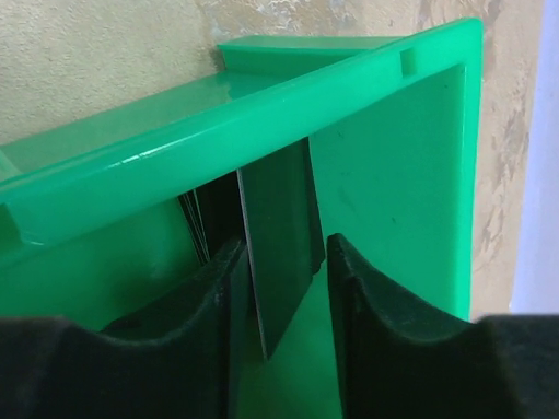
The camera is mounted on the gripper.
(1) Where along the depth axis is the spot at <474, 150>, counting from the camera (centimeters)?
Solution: 13 centimeters
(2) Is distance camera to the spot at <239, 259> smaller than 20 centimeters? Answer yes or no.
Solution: yes
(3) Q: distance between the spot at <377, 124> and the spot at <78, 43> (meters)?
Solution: 0.10 meters
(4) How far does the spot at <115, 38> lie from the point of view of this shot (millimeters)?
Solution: 131 millimeters
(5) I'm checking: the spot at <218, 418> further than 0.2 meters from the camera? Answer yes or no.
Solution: no
